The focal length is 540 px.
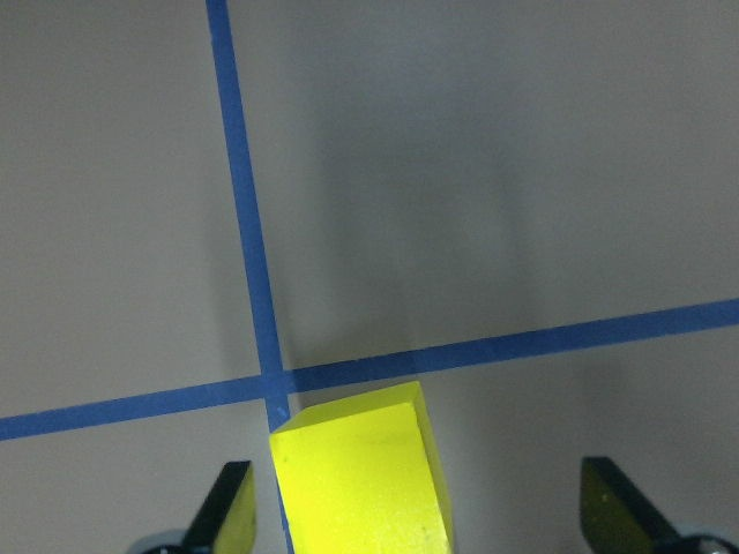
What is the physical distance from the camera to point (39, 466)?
9.71 inches

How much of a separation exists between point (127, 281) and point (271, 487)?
4.43 inches

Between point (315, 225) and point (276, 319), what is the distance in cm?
4.4

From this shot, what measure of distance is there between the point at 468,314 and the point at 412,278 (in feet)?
0.090

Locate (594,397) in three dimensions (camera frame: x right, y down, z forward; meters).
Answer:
(0.087, 0.049, 0.218)

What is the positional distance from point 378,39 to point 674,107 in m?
0.125

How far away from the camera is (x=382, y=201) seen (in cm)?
23.2

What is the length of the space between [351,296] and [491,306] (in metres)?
0.059

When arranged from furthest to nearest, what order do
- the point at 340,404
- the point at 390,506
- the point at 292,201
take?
1. the point at 292,201
2. the point at 340,404
3. the point at 390,506

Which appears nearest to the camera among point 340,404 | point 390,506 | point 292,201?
point 390,506

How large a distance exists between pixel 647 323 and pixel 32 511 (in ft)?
0.927

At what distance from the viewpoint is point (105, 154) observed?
0.247 meters

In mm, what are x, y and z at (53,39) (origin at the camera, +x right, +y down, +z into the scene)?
(-151, -109, 249)

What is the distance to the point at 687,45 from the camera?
0.712 ft

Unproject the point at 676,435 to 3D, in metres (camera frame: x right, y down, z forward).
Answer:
(0.117, 0.063, 0.213)

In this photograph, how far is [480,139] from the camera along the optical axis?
227 mm

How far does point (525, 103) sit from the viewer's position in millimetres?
224

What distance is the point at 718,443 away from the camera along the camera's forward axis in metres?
0.211

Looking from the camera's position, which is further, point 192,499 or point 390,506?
point 192,499

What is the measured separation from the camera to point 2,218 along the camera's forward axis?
0.250 m

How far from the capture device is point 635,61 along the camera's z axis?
21.9 centimetres

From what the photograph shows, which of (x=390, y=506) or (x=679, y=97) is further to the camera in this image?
(x=679, y=97)

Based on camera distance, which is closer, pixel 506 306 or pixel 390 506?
pixel 390 506
